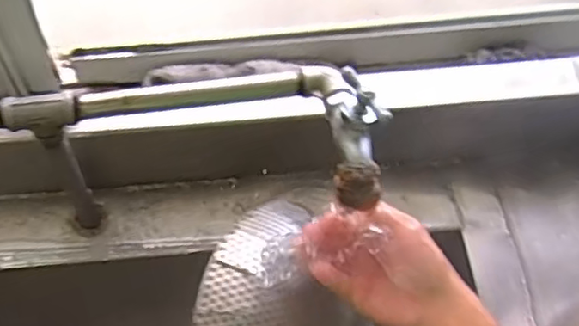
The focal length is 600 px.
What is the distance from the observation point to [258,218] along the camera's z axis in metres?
0.55

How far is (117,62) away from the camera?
0.69m

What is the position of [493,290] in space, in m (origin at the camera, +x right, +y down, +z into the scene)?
(0.219, 0.141, 0.665)

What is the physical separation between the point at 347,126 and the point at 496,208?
30.9 centimetres

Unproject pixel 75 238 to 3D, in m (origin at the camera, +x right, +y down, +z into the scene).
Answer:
(-0.245, 0.086, 0.654)

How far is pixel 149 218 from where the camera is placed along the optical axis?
67.5cm

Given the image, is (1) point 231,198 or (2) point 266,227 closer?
(2) point 266,227

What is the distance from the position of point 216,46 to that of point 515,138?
1.189ft

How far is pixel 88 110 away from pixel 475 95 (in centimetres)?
42.6

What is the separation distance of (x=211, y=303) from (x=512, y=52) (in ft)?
1.56

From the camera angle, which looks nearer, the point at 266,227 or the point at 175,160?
the point at 266,227

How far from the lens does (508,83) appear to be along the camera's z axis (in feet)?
2.31

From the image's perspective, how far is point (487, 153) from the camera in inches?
30.35

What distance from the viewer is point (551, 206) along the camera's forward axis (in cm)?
72.6

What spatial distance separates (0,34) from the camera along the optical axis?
637 mm

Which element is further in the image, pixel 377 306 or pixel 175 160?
pixel 175 160

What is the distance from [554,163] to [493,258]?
0.15m

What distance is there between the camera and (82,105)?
502mm

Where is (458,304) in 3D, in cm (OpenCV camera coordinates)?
(13.3, 11.4, 48.3)

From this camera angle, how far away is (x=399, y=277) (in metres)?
0.50

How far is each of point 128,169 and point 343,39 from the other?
0.978 feet
